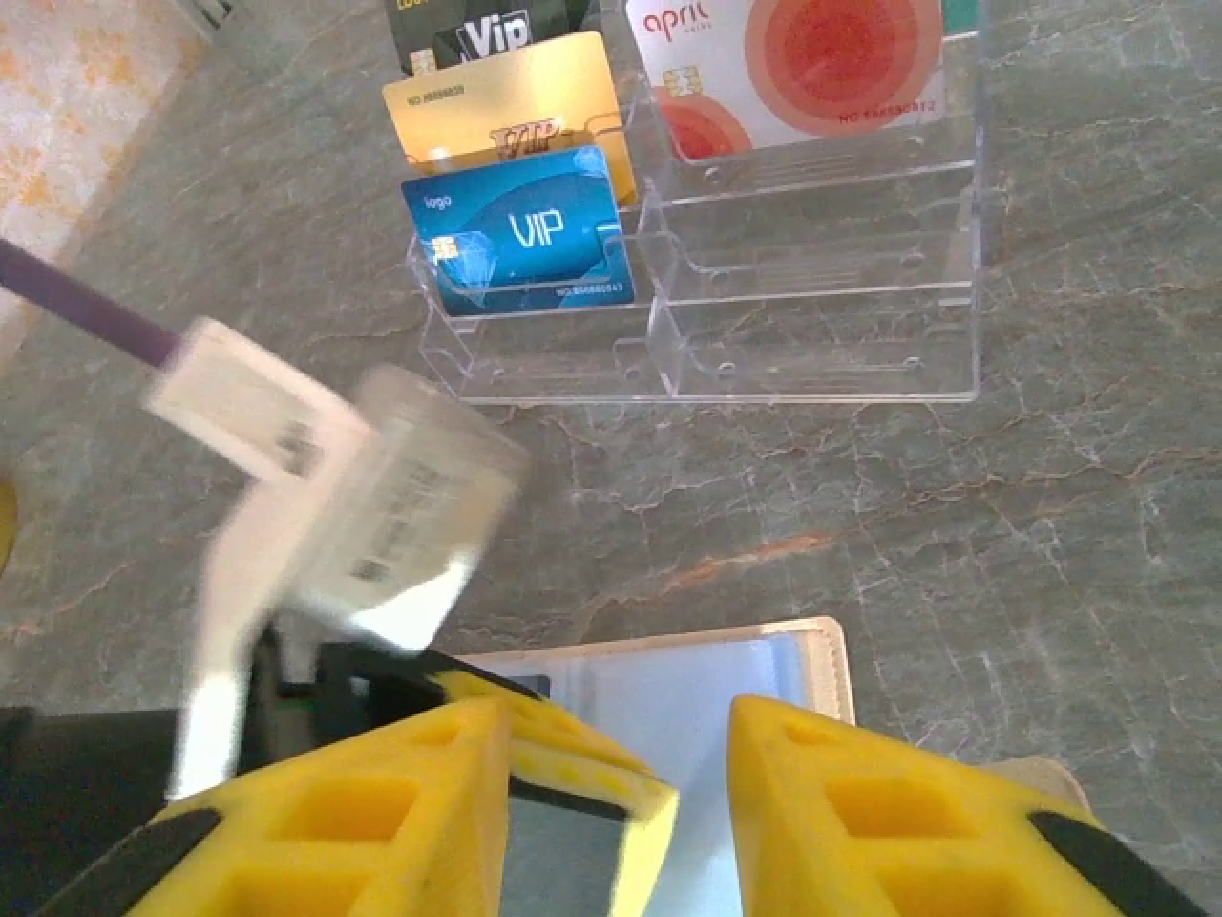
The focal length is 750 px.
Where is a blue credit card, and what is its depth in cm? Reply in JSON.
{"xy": [520, 234], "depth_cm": 26.6}
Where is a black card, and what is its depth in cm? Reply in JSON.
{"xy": [440, 33], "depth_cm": 26.3}
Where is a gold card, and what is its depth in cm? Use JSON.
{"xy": [541, 96], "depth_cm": 24.4}
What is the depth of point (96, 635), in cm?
34.2
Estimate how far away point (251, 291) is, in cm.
42.4
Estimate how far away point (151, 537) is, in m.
0.358
